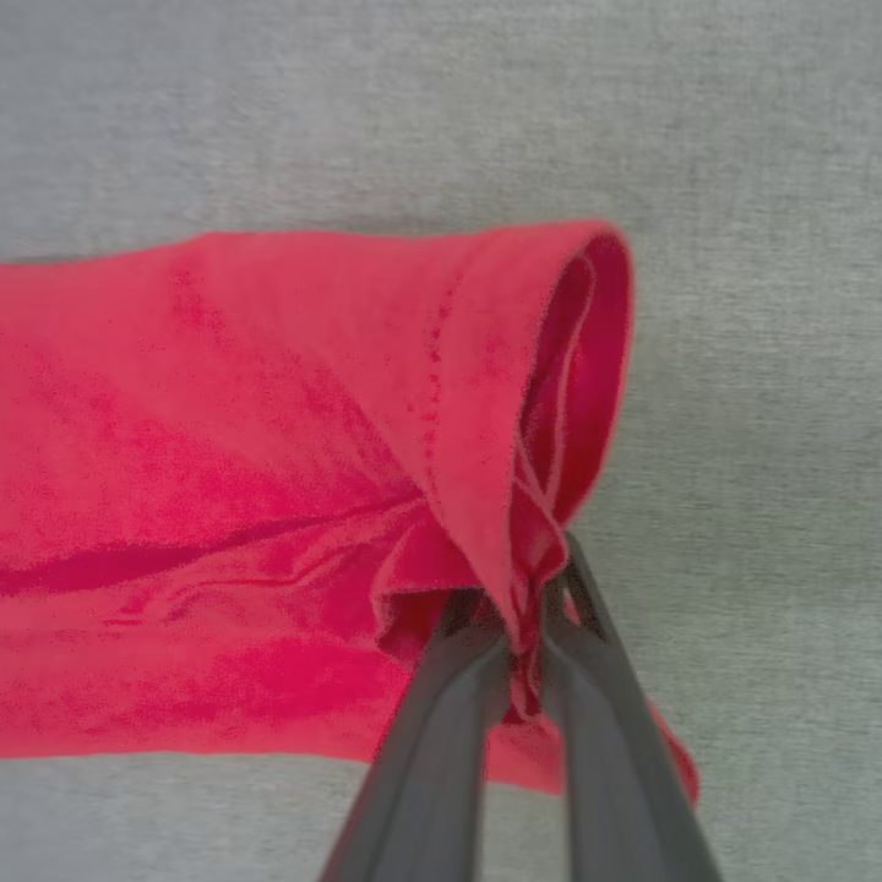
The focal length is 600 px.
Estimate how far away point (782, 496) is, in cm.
15.4
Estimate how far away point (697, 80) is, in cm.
15.3
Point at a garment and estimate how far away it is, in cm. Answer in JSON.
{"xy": [135, 479], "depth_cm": 15.9}
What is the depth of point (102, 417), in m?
0.158
